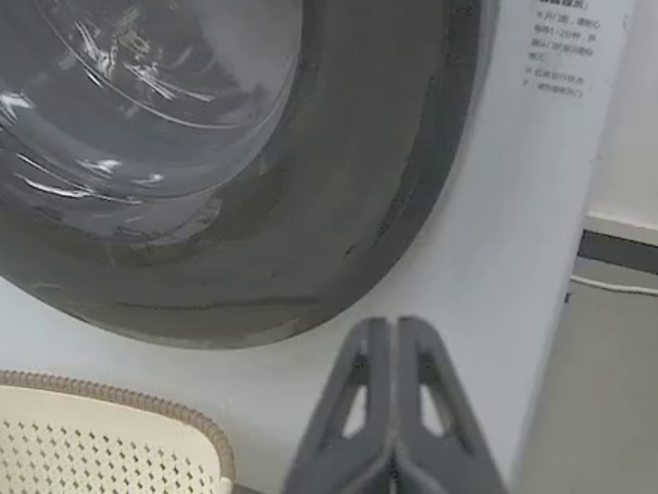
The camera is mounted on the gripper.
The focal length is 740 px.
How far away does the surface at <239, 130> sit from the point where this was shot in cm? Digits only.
49.0
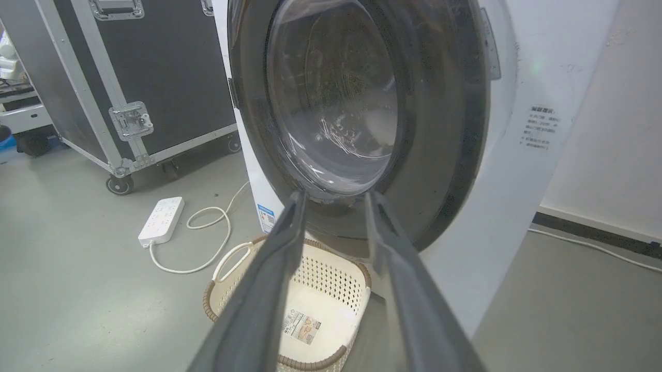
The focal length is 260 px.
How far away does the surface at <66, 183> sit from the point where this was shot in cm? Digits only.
126.5
